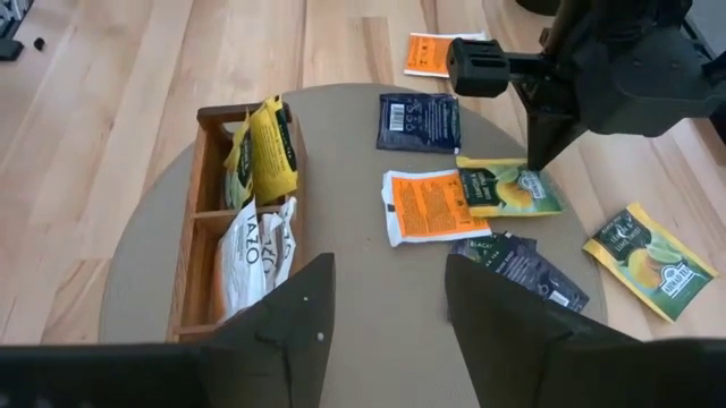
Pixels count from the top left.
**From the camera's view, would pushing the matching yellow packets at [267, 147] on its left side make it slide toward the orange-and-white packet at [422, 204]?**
yes

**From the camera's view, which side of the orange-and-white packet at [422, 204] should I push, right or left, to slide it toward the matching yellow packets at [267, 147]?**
right

